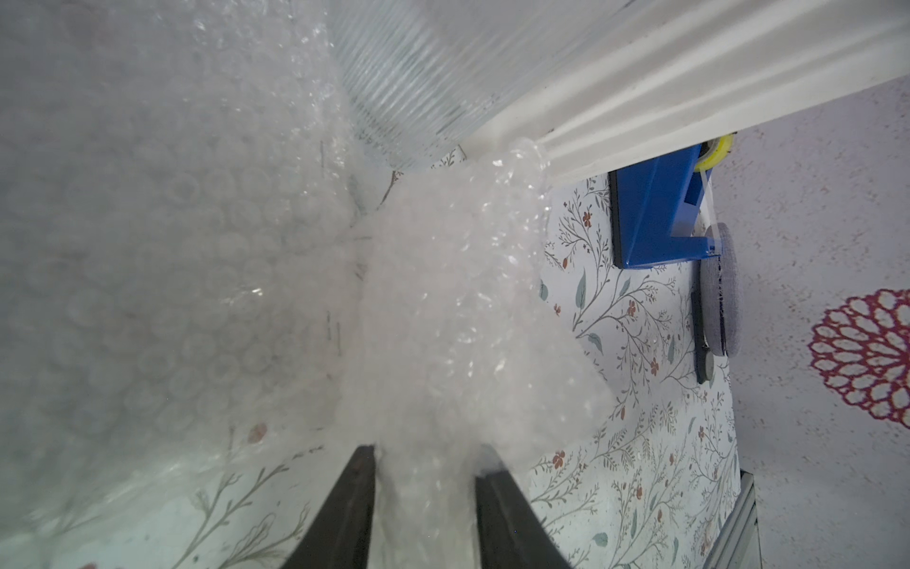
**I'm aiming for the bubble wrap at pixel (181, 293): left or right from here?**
left

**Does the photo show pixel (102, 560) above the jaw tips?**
no

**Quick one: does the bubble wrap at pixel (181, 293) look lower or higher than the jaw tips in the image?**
higher

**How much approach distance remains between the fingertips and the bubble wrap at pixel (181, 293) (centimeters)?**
around 3.4 cm

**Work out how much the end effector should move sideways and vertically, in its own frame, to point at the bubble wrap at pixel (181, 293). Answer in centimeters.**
8.7 cm to the left and 3.5 cm up

